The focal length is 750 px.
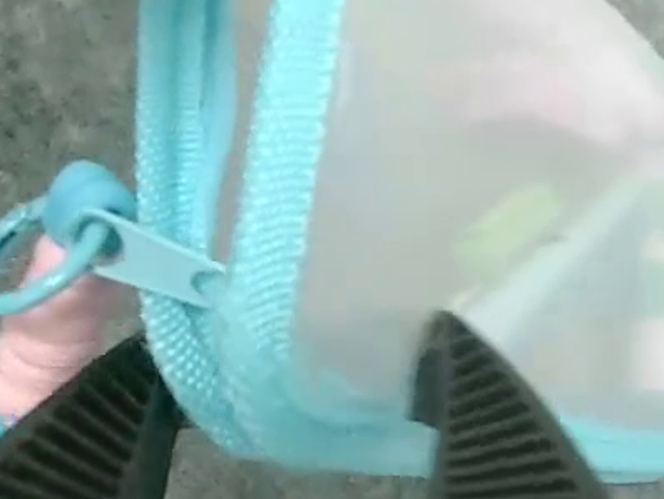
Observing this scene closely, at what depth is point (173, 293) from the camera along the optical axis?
4.38 inches

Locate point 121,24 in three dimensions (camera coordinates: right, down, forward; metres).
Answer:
(-0.058, -0.062, 0.201)

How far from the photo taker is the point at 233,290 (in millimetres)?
110

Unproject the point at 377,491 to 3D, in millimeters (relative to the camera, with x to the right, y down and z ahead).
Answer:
(11, 61, 197)

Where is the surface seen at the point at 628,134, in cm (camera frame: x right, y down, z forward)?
(9.5, -3.7, 25.0)

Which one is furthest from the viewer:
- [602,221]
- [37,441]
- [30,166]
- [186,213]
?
[602,221]

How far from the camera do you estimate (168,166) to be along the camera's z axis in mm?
115

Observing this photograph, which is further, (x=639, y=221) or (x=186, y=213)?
(x=639, y=221)

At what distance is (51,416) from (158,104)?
1.92 inches

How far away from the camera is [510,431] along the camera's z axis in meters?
0.10

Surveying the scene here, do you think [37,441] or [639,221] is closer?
[37,441]

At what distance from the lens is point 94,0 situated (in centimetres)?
20.0

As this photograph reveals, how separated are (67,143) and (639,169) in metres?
0.18

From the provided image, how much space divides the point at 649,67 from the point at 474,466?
20.9 centimetres

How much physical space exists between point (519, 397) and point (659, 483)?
0.489ft

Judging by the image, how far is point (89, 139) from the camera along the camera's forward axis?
0.622 ft

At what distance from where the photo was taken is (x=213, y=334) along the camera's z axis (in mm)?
113

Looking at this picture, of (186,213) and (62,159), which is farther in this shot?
(62,159)

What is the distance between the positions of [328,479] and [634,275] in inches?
4.51

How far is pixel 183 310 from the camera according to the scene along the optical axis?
113 mm

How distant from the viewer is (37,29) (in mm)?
192

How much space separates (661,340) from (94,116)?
17.8cm

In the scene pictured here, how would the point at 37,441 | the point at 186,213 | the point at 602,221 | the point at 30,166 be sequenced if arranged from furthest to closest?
the point at 602,221, the point at 30,166, the point at 186,213, the point at 37,441
